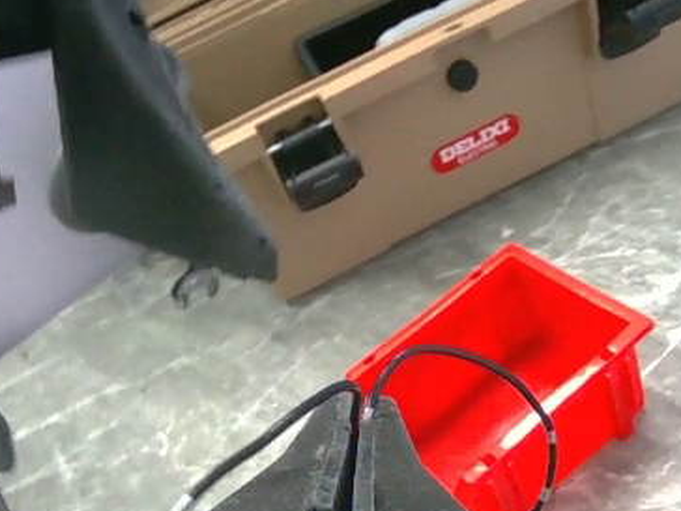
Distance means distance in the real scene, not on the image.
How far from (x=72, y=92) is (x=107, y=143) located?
17 mm

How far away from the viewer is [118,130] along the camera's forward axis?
9.27 inches

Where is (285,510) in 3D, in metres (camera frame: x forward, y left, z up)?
(0.088, 0.006, -0.028)

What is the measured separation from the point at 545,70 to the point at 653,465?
0.31m

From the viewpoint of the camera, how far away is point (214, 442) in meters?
0.60

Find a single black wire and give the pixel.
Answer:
(449, 350)

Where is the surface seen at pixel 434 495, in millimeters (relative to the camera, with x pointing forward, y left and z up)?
(92, -11, -28)

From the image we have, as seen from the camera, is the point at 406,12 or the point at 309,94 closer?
the point at 309,94

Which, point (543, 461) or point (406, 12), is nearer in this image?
point (543, 461)

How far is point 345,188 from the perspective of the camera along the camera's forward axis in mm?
553

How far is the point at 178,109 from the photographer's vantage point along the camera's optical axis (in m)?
0.23

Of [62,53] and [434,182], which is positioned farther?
[434,182]

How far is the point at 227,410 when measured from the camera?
2.053 ft

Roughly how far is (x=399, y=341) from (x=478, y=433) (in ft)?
0.28

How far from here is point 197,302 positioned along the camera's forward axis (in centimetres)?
74.3

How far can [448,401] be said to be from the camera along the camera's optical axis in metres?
0.54

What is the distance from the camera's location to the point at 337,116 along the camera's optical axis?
575 mm

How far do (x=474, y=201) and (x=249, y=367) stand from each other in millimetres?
232
